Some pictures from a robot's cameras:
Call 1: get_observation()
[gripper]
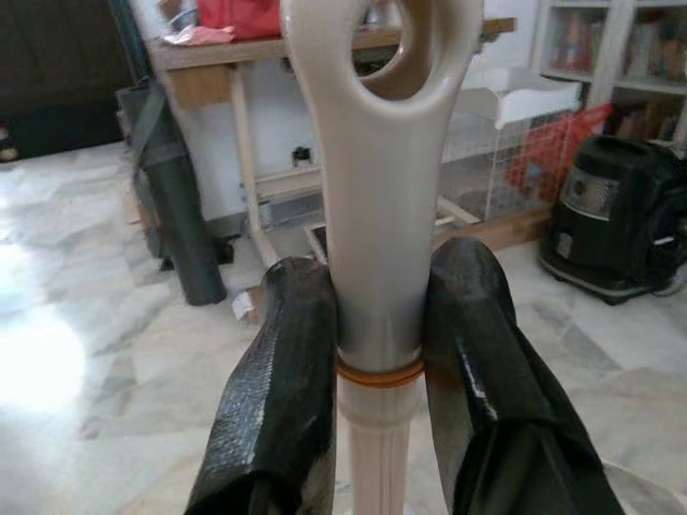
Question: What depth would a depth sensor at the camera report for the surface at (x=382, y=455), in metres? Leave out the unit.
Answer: 0.119

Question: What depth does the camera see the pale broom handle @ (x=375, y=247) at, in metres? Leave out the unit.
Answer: 0.078

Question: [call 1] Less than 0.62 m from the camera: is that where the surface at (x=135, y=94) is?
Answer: no

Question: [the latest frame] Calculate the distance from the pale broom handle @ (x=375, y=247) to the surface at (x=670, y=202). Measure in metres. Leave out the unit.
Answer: 1.287

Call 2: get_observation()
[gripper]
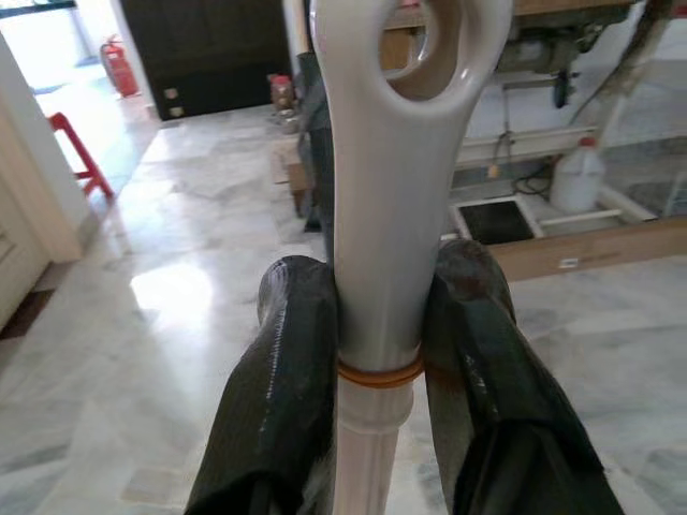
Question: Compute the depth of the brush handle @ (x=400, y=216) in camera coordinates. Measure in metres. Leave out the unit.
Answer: 0.074

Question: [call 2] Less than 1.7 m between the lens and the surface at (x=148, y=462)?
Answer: yes

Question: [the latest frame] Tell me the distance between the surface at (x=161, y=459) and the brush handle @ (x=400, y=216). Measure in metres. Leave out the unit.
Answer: 0.990

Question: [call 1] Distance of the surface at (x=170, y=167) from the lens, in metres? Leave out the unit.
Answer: 1.114

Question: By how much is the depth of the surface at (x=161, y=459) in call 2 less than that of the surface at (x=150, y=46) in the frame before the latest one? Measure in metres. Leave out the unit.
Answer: 0.204

